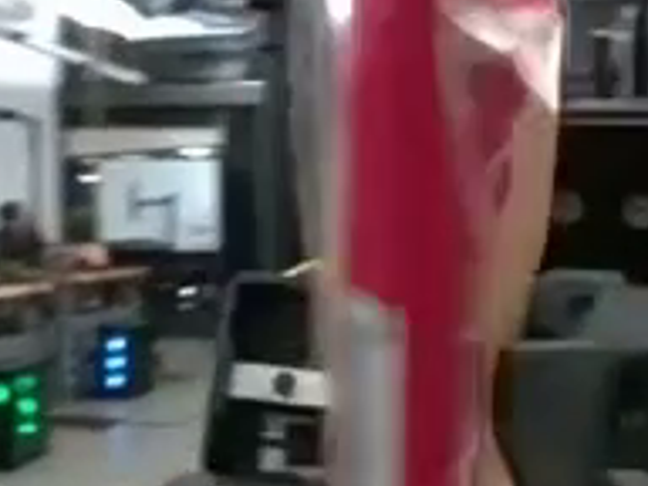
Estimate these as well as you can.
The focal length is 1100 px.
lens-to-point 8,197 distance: 5.8 meters
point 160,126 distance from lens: 6.0 meters
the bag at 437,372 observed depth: 0.1 meters
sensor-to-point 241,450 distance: 0.3 meters
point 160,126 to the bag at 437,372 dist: 6.0 meters
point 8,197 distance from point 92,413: 1.2 meters
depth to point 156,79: 6.0 meters
